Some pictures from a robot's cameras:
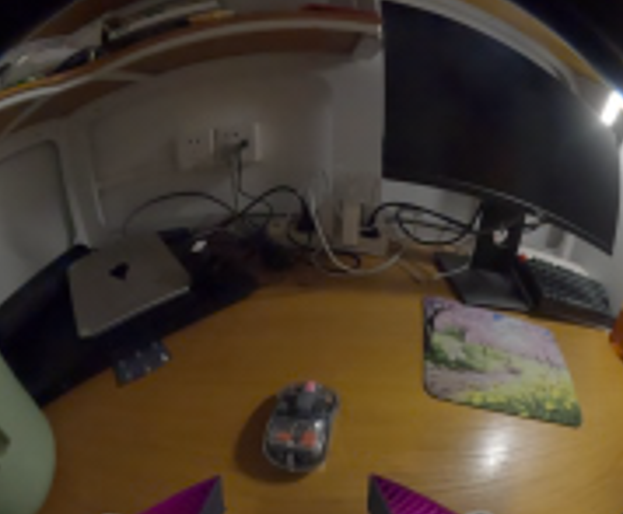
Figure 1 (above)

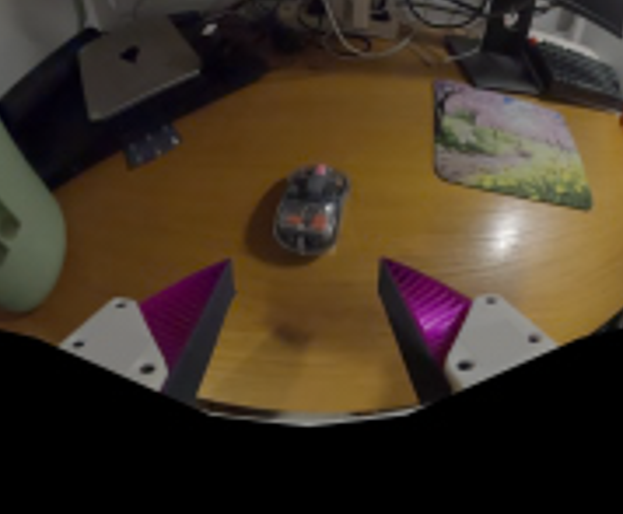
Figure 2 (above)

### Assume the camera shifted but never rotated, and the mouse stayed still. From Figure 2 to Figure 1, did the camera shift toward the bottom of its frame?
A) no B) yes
A

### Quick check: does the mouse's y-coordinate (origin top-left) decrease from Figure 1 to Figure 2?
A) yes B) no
A

